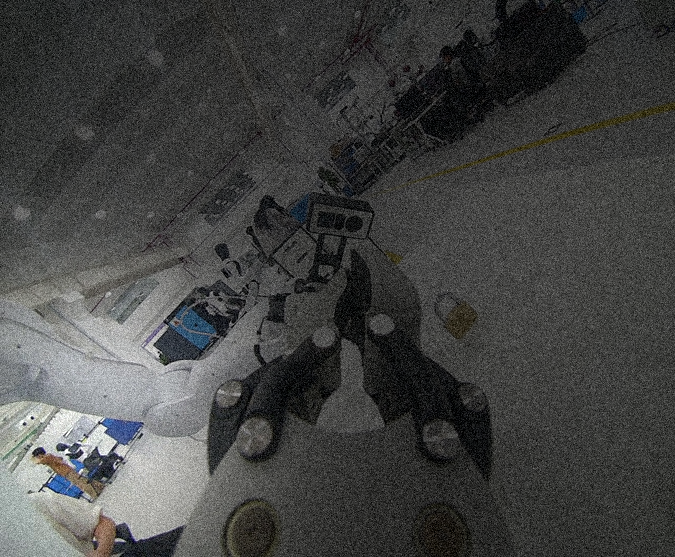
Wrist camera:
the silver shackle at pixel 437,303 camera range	1.1 ft.
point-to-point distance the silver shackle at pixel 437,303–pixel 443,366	0.3 ft.
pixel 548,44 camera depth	7.9 ft.
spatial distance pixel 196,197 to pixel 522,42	20.5 ft.
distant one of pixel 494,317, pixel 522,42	Pixel 522,42.
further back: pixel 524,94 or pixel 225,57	Pixel 225,57.
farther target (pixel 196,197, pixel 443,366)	Pixel 196,197.
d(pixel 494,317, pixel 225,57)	17.0 ft.
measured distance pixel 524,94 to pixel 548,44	2.1 ft.
